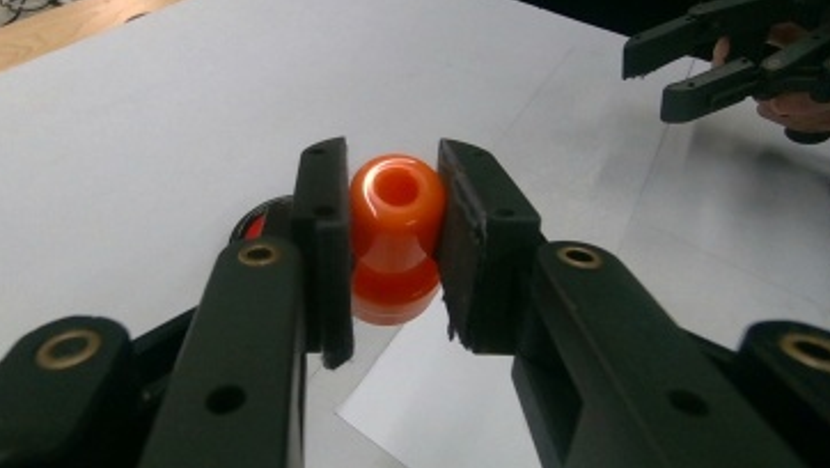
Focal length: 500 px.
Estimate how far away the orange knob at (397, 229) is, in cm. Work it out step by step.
Actual size: about 3.7 cm
Edges: (397, 154), (397, 322)
Size in pixels = 322 - 154 = 168 px
Distance = focal length * actual size / size in pixels = 500 * 3.7 / 168 = 11.0 cm
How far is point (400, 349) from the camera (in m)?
0.219
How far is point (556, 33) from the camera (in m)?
0.449
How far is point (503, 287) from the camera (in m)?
0.085
